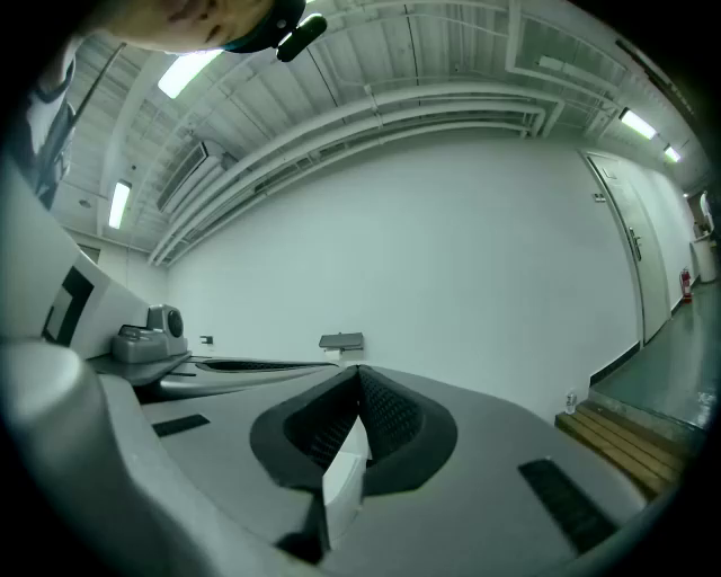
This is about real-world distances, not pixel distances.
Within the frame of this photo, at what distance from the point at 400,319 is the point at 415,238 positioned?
555mm

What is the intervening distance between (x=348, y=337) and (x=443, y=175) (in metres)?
1.401

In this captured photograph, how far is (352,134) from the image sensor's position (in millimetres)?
1119

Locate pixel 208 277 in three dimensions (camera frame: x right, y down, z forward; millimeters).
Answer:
(-1820, -93, 1638)

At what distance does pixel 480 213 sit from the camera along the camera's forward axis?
1.015m

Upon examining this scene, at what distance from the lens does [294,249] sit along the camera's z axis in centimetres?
134.3

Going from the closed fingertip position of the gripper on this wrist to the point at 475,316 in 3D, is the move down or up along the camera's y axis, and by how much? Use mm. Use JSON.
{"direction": "down", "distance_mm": 139}

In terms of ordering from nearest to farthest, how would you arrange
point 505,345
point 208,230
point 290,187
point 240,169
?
point 505,345 → point 240,169 → point 290,187 → point 208,230

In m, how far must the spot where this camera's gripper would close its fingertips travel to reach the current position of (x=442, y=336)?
1.047

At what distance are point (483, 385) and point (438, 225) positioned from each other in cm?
110.4

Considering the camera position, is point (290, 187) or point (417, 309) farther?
point (290, 187)

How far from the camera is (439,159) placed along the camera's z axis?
1.144 meters

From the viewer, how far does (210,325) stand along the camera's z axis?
152.4 centimetres

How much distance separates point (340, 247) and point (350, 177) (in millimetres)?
652

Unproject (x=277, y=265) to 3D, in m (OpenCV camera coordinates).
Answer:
(-0.713, -0.172, 1.364)

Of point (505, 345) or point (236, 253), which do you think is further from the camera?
point (236, 253)

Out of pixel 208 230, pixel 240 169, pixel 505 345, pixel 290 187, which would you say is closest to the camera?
pixel 505 345

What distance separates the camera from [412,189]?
116.7 centimetres

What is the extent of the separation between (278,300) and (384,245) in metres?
0.941

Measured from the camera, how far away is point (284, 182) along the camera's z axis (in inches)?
55.85

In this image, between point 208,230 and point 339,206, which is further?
point 208,230

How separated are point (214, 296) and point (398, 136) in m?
2.396

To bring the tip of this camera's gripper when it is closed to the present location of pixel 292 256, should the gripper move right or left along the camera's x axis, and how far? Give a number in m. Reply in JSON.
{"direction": "left", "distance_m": 0.561}

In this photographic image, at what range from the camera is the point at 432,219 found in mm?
1101

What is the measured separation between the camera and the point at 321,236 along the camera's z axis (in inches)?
51.01

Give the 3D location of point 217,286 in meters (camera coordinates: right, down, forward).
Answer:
(-1.582, 0.014, 1.558)

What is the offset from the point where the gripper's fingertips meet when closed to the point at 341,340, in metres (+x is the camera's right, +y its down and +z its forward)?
(-0.118, 0.304, 0.959)
